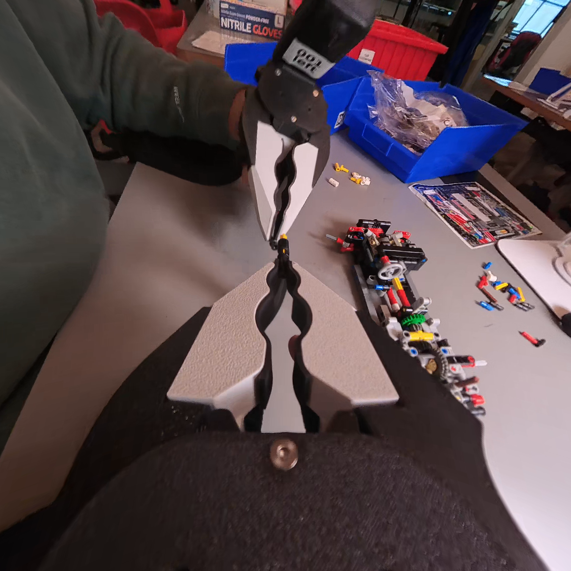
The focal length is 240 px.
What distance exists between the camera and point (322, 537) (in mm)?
39

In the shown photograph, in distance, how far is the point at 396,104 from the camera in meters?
0.48

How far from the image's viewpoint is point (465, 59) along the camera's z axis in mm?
2577

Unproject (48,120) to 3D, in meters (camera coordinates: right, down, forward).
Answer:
(-0.209, -0.145, 0.211)

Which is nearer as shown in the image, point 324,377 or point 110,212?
point 324,377

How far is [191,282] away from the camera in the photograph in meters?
0.25

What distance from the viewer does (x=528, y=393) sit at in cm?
24.0

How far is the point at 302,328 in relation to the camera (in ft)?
0.35

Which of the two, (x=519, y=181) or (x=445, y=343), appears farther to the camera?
(x=519, y=181)

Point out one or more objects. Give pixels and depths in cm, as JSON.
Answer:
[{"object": "white tray", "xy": [531, 268], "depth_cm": 36.1}, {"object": "part-built Lego chassis", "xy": [401, 293], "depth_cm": 25.2}, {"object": "black beam", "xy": [282, 252], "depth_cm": 14.9}, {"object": "blue bin", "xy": [448, 154], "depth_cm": 43.6}, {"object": "instruction booklet", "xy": [473, 213], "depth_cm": 43.5}]

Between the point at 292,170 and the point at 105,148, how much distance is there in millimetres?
373

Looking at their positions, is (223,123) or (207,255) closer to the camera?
(207,255)

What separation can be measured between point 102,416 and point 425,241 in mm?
407

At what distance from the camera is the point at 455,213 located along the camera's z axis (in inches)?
16.70

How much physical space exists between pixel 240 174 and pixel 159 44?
61.4 centimetres

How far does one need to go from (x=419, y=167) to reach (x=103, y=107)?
0.49 meters

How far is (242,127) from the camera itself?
0.21 meters

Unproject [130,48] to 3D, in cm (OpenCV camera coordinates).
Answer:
(-19.1, -29.0, 29.4)
